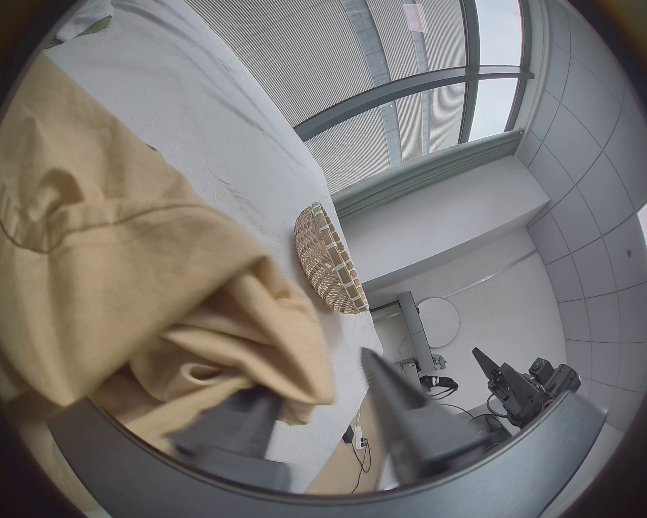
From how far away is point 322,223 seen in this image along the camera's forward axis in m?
0.29

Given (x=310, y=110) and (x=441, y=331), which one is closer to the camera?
(x=310, y=110)

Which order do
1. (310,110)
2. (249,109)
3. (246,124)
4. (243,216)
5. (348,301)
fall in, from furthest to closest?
(310,110)
(249,109)
(246,124)
(348,301)
(243,216)

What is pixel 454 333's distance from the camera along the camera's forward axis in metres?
1.82

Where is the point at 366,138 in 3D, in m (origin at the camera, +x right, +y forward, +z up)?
(0.354, 1.217, 0.978)

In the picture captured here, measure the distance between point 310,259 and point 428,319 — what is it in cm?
233.6

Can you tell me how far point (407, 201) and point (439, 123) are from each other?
2.838 ft

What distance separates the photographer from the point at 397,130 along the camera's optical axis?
117.2 cm

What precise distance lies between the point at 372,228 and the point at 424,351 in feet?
5.03

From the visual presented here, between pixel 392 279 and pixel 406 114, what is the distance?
1651 millimetres

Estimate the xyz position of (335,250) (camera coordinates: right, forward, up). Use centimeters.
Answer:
(2.1, 27.8, 1.4)

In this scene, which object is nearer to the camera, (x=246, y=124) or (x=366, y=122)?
(x=246, y=124)

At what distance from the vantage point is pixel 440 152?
1.36 m

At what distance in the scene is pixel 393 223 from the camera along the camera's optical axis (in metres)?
1.78

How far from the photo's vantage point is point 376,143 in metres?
1.28

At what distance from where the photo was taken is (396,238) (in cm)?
174.4

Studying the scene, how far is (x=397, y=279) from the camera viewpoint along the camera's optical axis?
2027mm

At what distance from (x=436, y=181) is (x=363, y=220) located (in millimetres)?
969

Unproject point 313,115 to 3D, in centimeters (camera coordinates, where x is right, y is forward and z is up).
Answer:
(-6.6, 107.1, 106.7)

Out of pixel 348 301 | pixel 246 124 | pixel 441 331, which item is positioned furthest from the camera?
pixel 441 331

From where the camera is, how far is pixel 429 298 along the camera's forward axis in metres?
2.05

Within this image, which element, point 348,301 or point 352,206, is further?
point 352,206

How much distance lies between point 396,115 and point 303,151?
2.709ft
